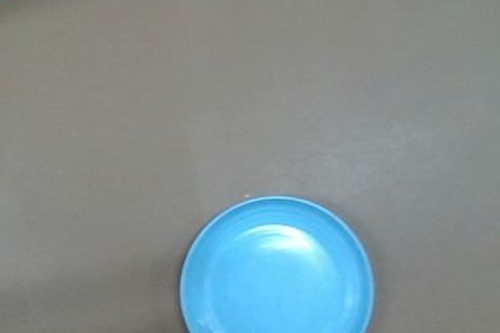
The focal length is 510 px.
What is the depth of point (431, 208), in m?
0.525
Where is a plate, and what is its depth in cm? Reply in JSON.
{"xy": [278, 287], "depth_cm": 53.4}
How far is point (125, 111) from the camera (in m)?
0.549
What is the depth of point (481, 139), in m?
0.518
